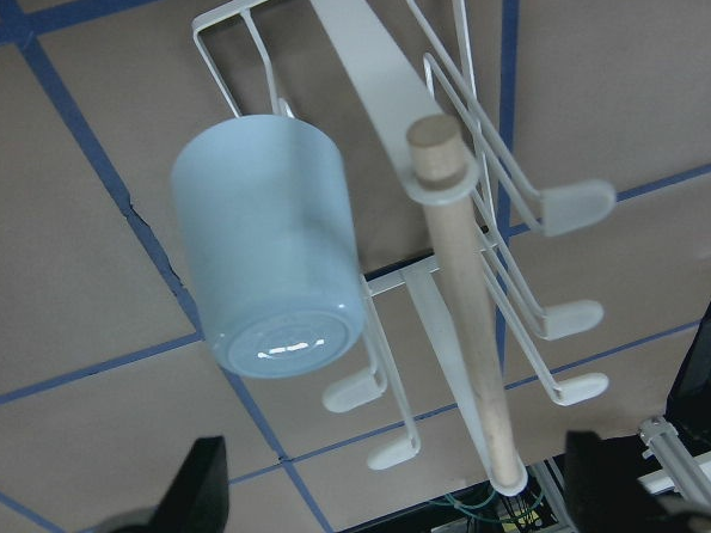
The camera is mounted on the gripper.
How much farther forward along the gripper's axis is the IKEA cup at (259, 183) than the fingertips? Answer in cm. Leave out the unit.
4
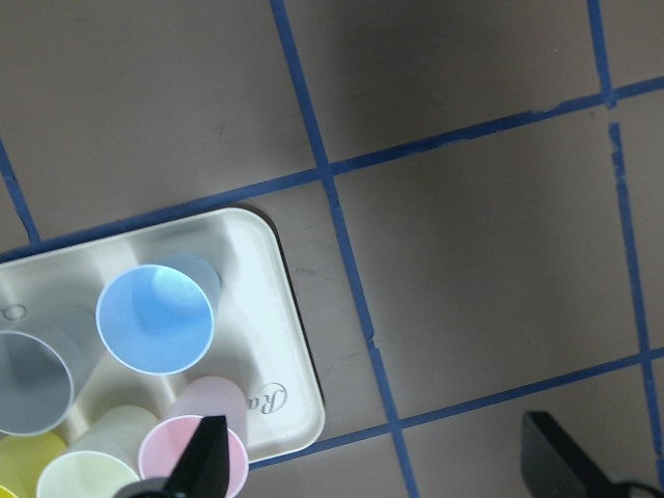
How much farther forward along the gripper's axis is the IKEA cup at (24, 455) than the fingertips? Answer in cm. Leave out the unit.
20
